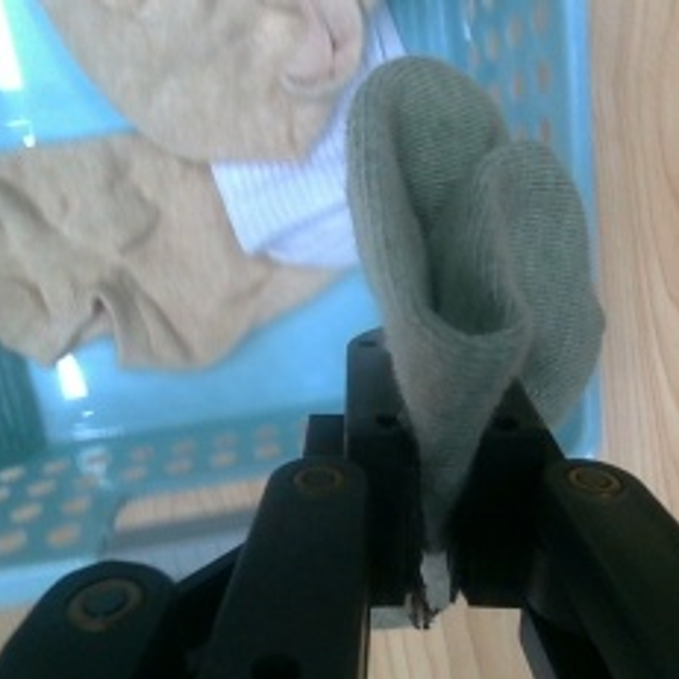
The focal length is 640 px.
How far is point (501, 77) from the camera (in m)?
0.199
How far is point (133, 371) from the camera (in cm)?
24.0
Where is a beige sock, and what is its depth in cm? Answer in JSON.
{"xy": [80, 236], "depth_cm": 22.2}
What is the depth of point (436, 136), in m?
0.086
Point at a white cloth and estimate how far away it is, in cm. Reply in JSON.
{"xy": [283, 198], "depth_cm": 21.8}
